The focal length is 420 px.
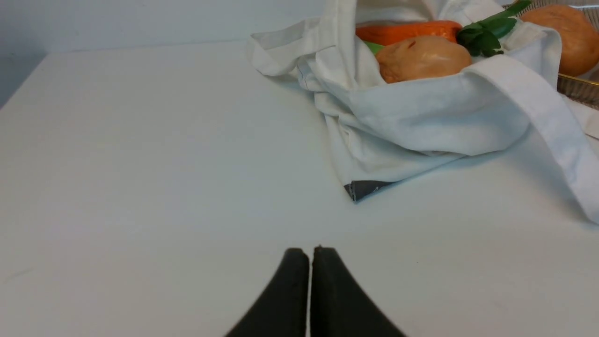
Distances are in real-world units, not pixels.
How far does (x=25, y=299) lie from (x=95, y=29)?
36.8 centimetres

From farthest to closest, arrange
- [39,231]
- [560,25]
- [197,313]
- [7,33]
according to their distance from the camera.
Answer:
1. [7,33]
2. [560,25]
3. [39,231]
4. [197,313]

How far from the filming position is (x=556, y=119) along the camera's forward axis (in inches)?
10.31

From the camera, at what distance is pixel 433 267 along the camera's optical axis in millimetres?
271

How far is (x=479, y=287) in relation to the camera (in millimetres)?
259

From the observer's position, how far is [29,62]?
50.8 cm

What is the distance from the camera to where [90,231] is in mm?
303

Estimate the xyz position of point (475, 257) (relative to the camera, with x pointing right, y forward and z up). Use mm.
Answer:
(113, 276, -55)

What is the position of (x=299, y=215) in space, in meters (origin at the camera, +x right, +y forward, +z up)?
(-0.001, 0.309, -0.030)

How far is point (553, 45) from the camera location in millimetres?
355

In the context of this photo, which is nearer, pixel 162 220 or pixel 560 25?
pixel 162 220

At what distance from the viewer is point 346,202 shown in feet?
1.044

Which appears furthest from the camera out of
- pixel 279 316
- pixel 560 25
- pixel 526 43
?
pixel 560 25

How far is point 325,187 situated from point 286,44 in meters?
0.224

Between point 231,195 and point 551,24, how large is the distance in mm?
361

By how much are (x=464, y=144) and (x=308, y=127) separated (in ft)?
0.458

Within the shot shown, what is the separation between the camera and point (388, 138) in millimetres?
319

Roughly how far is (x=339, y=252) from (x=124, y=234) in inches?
5.95

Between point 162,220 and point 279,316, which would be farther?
point 162,220

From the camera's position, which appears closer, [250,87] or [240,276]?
[240,276]

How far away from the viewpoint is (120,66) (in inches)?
19.44

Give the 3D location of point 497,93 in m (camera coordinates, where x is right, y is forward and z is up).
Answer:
(0.140, 0.304, 0.058)

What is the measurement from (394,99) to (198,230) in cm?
16.7
